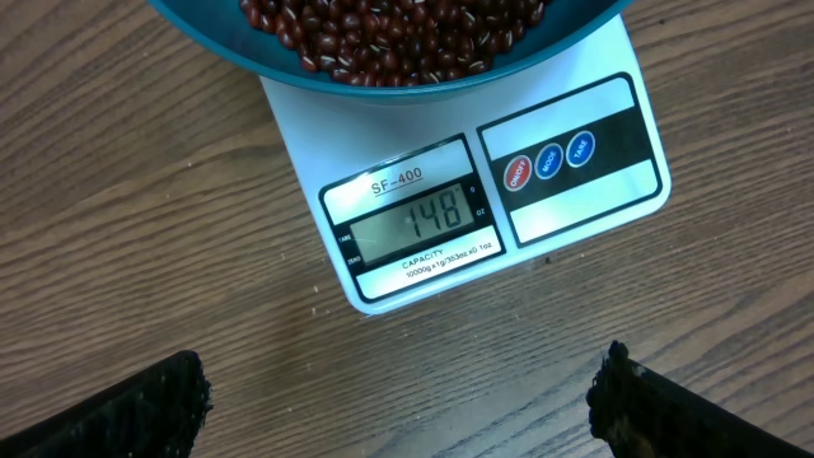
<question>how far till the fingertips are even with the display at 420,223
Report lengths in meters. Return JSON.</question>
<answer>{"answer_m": 0.094}</answer>
